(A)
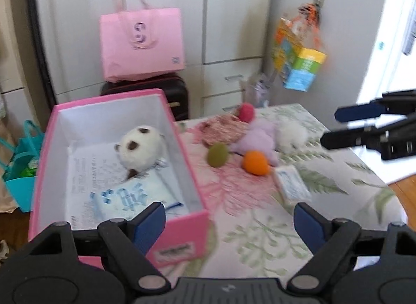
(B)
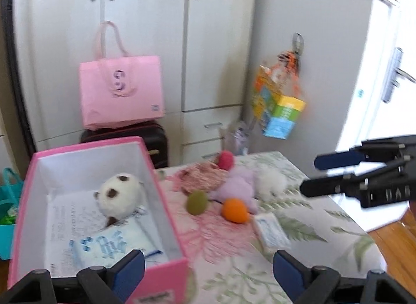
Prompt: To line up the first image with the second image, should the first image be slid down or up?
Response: Down

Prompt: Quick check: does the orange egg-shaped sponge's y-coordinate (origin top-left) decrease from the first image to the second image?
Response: No

